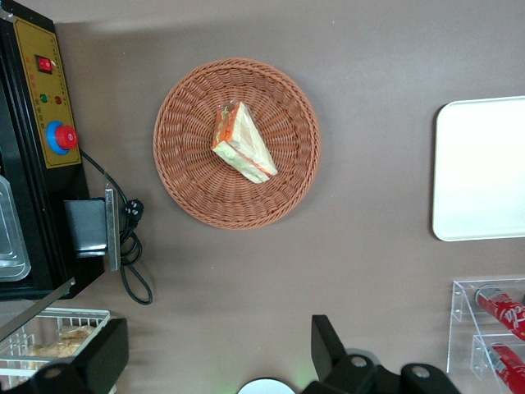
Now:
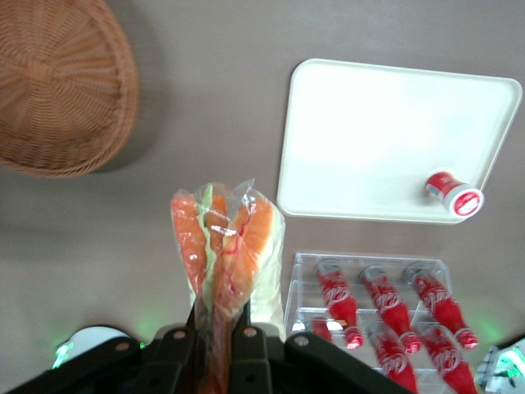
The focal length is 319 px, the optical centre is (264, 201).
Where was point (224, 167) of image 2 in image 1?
[381, 204]
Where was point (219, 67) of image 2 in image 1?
[374, 121]
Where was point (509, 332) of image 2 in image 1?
out of view
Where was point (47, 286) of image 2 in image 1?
[219, 339]
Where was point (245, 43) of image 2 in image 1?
[395, 99]
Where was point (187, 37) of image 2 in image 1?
[348, 102]
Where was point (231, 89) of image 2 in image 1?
[385, 137]
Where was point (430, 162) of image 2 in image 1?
out of view
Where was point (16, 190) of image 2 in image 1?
[205, 247]
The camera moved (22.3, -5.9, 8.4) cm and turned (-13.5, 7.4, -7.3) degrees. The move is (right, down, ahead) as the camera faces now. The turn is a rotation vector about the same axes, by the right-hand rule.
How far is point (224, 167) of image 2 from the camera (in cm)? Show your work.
Match in image 1: (381, 204)
Lens distortion: small
Without the rotation = (381, 204) rotated by (13.5, -7.4, 7.3) degrees = (341, 141)
Parallax in x = 341 - 224 = 117 px
Pixels from centre = 341 - 264 = 77 px
Depth = (focal length × move right - pixels from centre × move ahead) / parallax = (319 × 22.3 - 77 × 8.4) / 117 = (7113.7 - 646.8) / 117 = 6466.9 / 117 = 55.3 cm
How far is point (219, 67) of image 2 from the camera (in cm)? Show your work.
Match in image 1: (374, 121)
Lens distortion: small
Without the rotation = (374, 121) rotated by (13.5, -7.4, 7.3) degrees = (351, 53)
Parallax in x = 351 - 219 = 132 px
Pixels from centre = 351 - 264 = 87 px
Depth = (focal length × move right - pixels from centre × move ahead) / parallax = (319 × 22.3 - 87 × 8.4) / 132 = (7113.7 - 730.8) / 132 = 6382.9 / 132 = 48.4 cm
